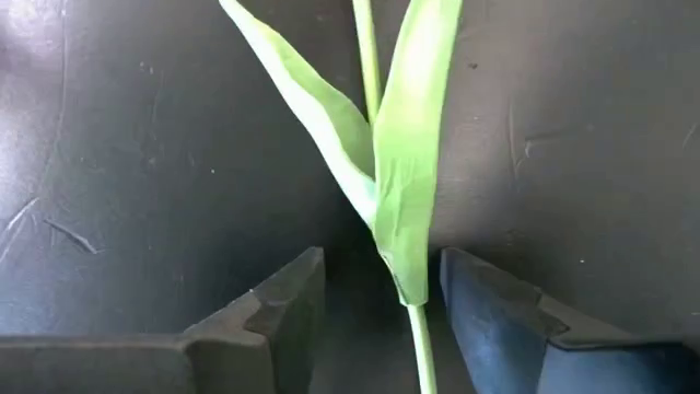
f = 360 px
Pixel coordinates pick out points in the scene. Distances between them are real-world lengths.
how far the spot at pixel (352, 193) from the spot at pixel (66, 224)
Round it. Around 10 centimetres
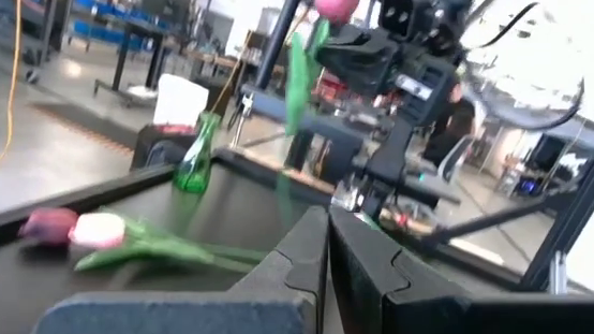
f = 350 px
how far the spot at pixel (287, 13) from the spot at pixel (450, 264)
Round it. Around 90 centimetres
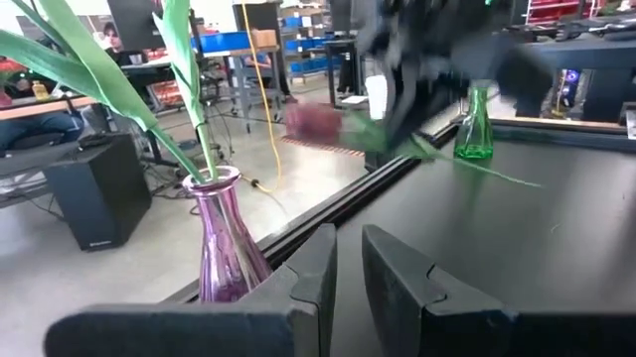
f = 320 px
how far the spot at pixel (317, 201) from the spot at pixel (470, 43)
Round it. Around 203 centimetres
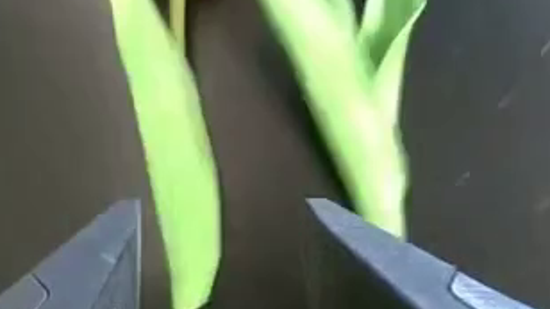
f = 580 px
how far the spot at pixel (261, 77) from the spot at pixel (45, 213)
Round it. Around 7 centimetres
